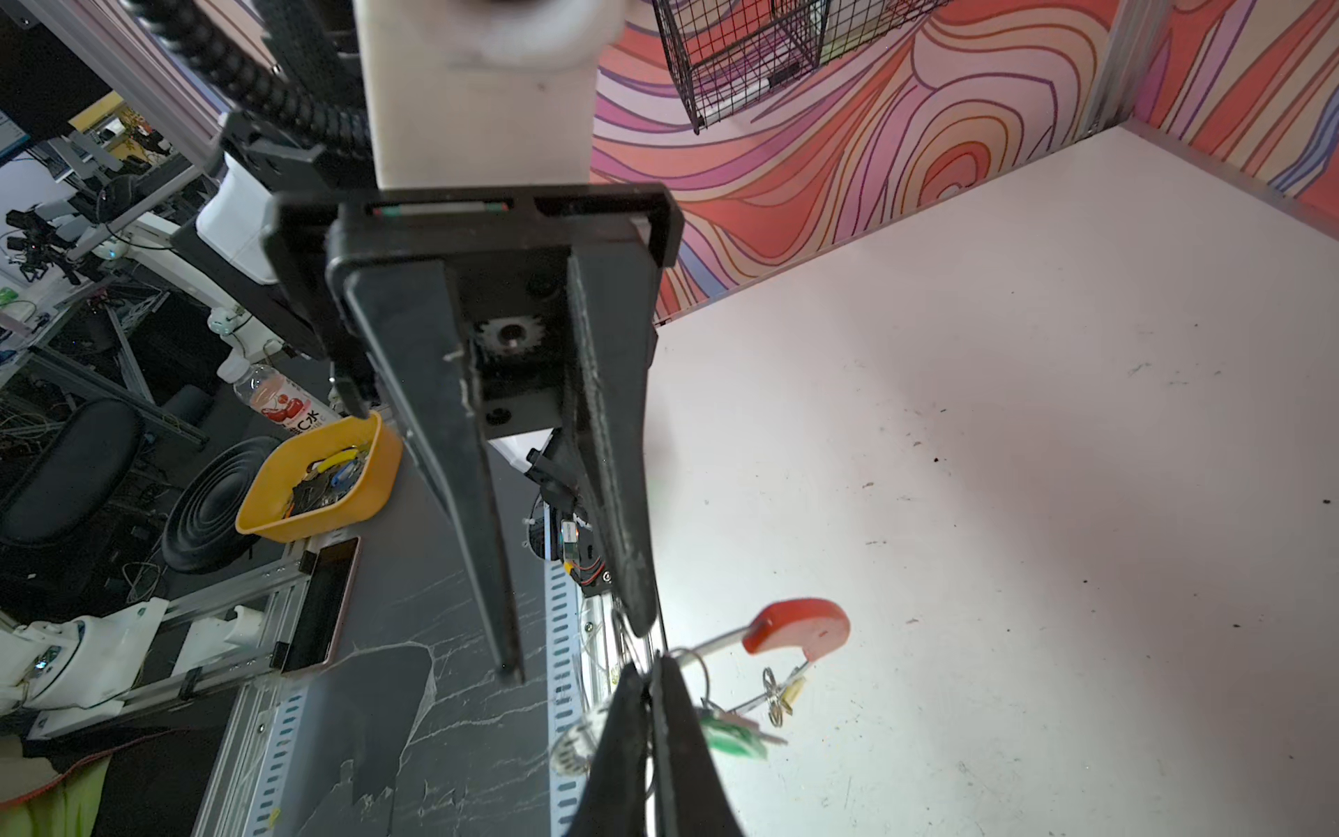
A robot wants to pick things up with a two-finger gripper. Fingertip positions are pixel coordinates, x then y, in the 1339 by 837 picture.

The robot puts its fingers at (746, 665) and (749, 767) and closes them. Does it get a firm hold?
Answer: No

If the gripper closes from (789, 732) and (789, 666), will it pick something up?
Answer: Yes

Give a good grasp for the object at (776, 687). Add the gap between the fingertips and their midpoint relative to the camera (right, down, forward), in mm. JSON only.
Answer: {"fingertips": [[760, 723], [812, 669]], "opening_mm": 60, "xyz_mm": [122, 219, 394]}

